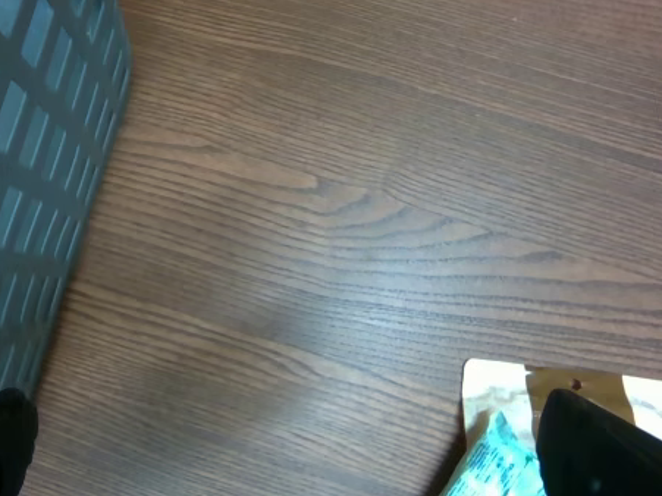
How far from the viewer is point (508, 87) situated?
384 mm

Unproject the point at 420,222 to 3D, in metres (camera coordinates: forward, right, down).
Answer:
(0.360, 0.065, -0.019)

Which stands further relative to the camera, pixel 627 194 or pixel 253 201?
pixel 627 194

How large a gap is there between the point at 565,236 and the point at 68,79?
349 millimetres

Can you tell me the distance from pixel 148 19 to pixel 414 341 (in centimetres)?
31.2

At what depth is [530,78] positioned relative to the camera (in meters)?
0.388

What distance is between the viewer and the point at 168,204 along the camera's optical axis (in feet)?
1.099

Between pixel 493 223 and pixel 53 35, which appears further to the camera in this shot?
pixel 493 223

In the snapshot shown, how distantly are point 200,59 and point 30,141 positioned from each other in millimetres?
178

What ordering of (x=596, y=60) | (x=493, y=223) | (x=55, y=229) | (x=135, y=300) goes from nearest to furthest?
1. (x=55, y=229)
2. (x=135, y=300)
3. (x=493, y=223)
4. (x=596, y=60)

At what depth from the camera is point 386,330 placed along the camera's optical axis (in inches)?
13.65

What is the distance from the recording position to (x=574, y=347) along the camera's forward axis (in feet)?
1.198

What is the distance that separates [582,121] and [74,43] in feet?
1.183

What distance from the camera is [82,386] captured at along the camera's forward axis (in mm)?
312

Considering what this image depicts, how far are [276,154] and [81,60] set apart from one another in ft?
0.489

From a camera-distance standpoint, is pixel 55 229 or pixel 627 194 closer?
pixel 55 229

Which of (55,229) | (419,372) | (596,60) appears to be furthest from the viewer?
(596,60)

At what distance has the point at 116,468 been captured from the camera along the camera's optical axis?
30.9 centimetres

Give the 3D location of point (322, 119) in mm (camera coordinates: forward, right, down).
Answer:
(360, -8, -97)

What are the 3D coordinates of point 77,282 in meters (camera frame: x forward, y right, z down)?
(0.319, -0.180, 0.024)

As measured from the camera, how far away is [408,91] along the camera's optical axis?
37.2 cm

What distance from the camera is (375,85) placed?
0.369 metres

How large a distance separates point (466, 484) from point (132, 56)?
0.379 meters
